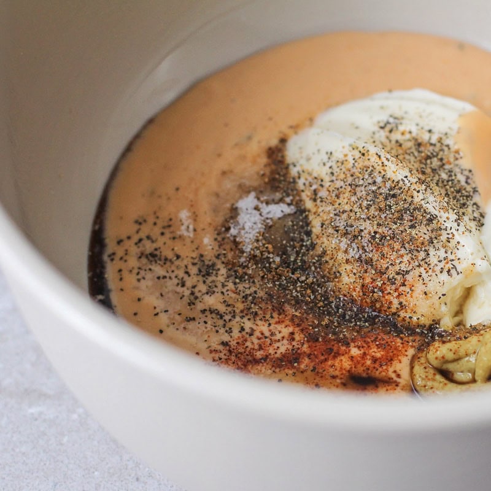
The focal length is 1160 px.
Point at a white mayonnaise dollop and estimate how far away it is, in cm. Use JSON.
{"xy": [399, 208], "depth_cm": 31.8}
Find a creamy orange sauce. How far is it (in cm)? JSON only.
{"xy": [237, 165], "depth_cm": 34.4}
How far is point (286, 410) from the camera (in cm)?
22.2
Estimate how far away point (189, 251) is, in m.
0.324
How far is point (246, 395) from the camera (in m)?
0.223
